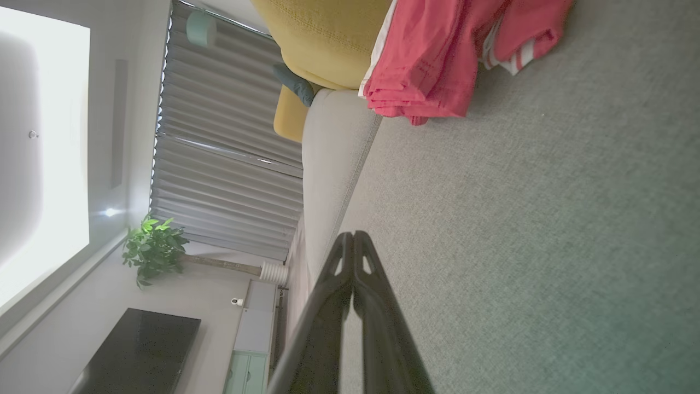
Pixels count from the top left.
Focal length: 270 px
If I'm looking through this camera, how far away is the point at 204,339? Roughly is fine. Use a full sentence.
The range from the camera to the point at 204,339 is 2.76 meters.
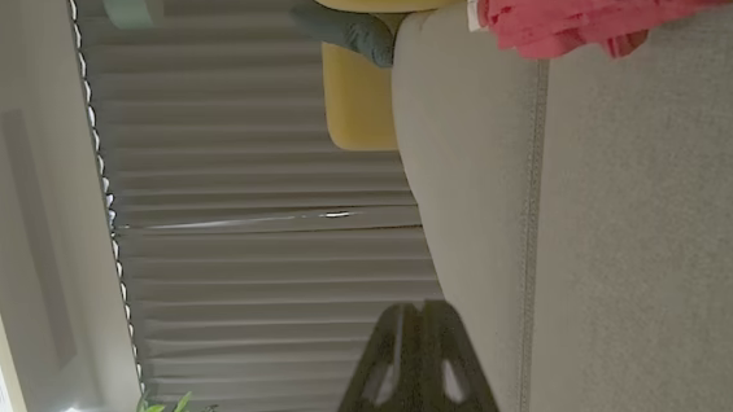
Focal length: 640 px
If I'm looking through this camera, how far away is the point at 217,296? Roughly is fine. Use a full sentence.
The range from the camera to the point at 217,296 is 4.32 meters.
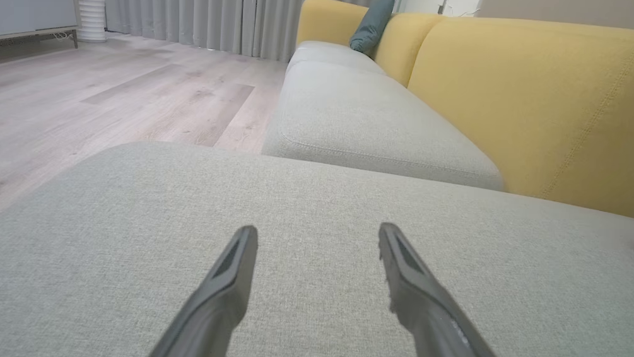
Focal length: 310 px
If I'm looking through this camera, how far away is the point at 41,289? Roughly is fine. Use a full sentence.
The range from the camera to the point at 41,289 is 0.21 meters.
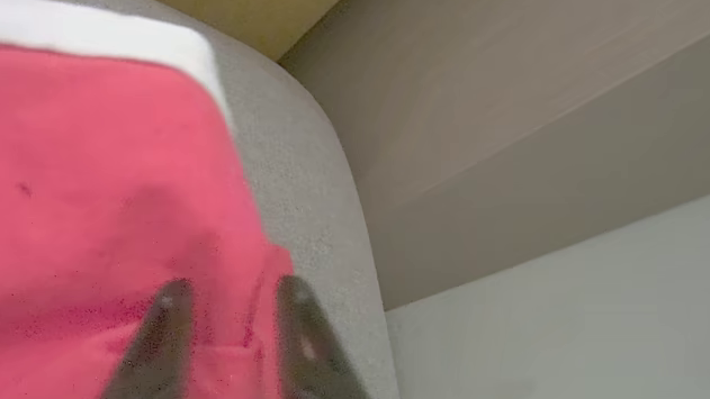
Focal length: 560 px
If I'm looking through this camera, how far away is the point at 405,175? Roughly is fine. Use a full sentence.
The range from the camera to the point at 405,175 is 0.45 meters.
